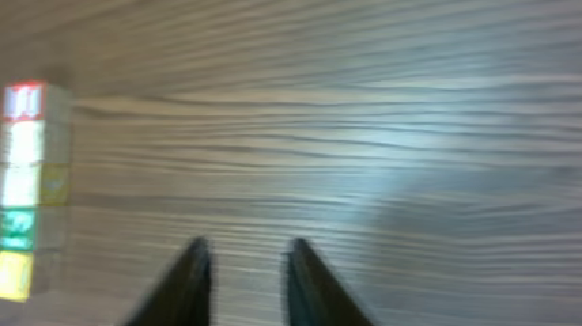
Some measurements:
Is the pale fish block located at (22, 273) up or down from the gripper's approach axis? down
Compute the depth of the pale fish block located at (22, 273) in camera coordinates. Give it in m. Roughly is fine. 0.30
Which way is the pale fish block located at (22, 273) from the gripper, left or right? left
